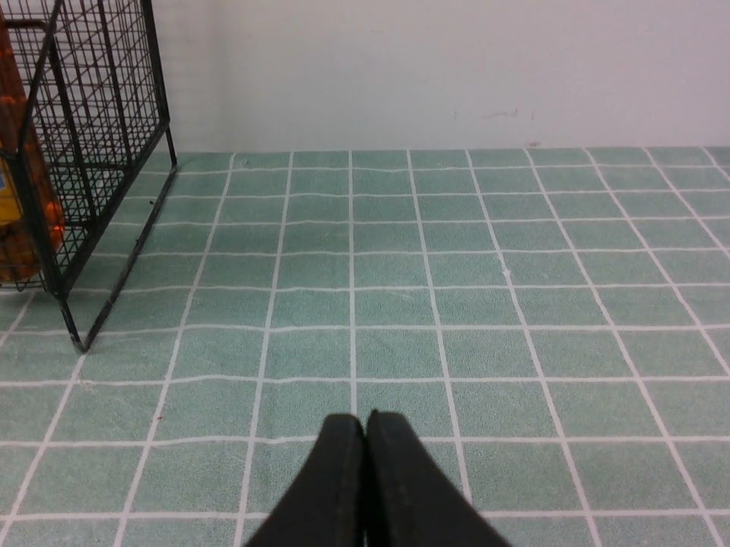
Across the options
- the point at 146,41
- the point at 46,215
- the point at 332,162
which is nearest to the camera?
the point at 46,215

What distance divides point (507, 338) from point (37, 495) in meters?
0.248

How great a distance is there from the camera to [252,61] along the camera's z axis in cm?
54.3

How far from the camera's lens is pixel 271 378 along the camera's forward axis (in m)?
0.361

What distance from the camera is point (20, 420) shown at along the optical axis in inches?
13.36

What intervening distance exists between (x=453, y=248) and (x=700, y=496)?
0.217m

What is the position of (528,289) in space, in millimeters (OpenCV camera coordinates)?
(99, 10, 424)

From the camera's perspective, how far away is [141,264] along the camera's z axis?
452 mm

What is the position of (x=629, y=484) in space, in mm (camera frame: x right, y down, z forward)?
(115, 92, 304)

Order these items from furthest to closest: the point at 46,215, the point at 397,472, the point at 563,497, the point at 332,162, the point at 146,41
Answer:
the point at 332,162, the point at 146,41, the point at 46,215, the point at 563,497, the point at 397,472

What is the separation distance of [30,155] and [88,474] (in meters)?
0.152

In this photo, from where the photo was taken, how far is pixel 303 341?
387mm

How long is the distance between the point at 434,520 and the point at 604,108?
54.7cm

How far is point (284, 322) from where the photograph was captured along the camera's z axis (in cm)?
40.1

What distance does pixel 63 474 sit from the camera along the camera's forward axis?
0.311 meters

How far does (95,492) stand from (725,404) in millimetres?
299

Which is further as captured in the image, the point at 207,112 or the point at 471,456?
the point at 207,112

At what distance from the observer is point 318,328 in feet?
1.302

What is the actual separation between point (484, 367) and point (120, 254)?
25.2cm

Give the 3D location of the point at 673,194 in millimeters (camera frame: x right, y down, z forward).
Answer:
(226, -58, 517)

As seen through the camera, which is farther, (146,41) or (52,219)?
(146,41)

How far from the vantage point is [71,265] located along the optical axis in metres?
0.356

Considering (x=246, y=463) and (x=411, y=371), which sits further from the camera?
(x=411, y=371)
